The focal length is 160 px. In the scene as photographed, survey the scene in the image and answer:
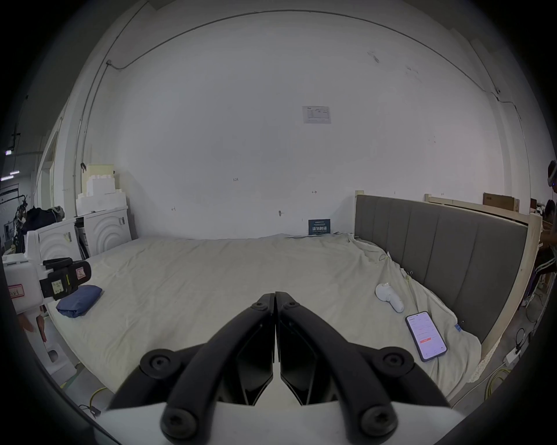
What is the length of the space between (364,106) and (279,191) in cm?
106.4

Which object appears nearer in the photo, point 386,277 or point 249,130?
point 386,277

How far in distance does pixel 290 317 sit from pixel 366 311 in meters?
0.47

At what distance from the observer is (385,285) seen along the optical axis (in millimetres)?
444

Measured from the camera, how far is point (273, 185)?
4.075 ft

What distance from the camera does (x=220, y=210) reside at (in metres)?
1.30

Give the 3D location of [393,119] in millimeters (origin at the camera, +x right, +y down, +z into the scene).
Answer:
(1031, -931, 1048)

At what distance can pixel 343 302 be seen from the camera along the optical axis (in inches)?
17.79

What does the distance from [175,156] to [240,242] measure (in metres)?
1.00

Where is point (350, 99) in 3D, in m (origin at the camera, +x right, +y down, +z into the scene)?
(0.603, -1.046, 1.052)

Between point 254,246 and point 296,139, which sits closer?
point 254,246

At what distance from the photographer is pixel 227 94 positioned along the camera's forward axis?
109.5 cm

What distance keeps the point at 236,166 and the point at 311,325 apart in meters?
1.31

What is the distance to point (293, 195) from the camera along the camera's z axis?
1249 mm

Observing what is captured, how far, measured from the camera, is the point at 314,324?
2.62 inches

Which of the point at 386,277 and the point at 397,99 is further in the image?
the point at 397,99

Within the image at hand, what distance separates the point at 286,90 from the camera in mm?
1074
